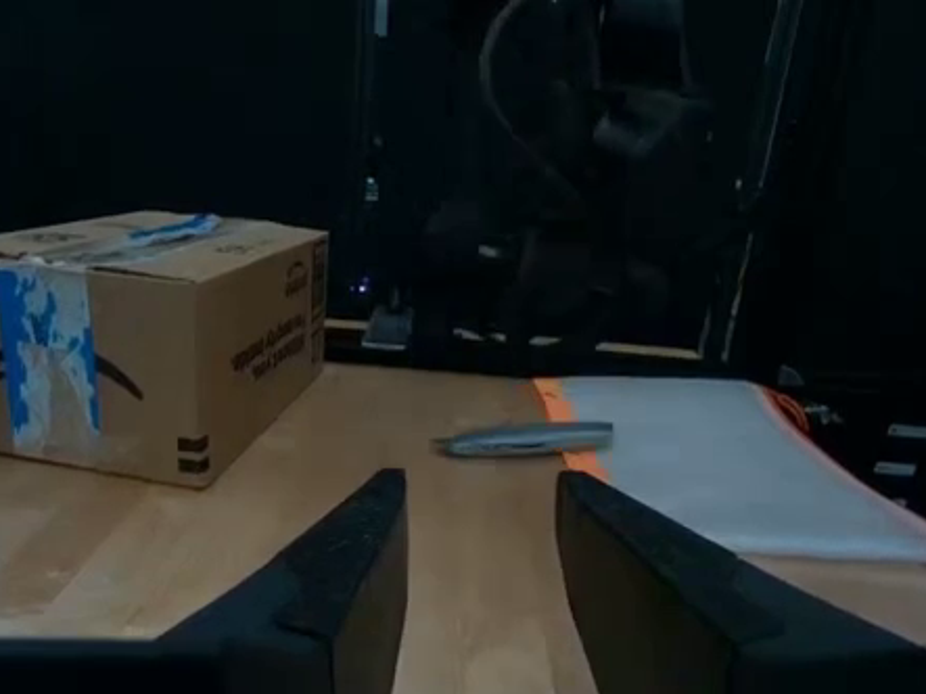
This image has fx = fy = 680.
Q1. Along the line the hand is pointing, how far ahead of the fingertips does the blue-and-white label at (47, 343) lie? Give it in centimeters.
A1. 33.5 cm

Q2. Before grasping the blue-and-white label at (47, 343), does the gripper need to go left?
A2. yes

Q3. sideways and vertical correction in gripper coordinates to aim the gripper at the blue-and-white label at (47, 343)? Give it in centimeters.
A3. 25.9 cm left, 7.4 cm down

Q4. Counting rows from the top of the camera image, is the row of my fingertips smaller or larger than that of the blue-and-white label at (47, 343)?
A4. larger

